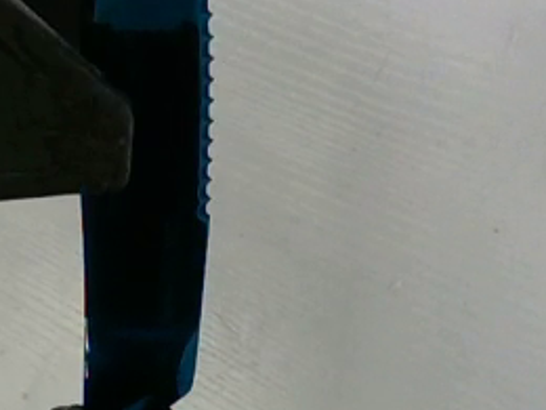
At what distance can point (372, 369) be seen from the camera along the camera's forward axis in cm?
28.7

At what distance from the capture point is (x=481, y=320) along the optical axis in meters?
0.278

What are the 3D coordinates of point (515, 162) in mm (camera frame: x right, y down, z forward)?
(72, -12, 272)

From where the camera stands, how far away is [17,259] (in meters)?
0.318

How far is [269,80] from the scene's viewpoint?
0.288 metres

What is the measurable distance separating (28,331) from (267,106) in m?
0.129

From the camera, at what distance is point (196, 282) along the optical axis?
0.133 meters

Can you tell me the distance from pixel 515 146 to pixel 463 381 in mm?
76

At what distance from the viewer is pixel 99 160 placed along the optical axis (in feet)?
0.352

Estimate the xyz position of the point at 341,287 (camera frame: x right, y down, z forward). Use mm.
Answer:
(22, 28, 288)

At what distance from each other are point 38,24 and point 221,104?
19.6 cm

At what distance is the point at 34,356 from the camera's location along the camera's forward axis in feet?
1.050

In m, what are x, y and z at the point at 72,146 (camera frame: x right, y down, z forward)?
(-0.026, -0.008, 0.105)

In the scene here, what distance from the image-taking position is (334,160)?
285 mm

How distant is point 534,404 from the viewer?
0.904 ft

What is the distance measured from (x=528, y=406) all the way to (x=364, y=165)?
93 mm

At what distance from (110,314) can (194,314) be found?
0.014 meters
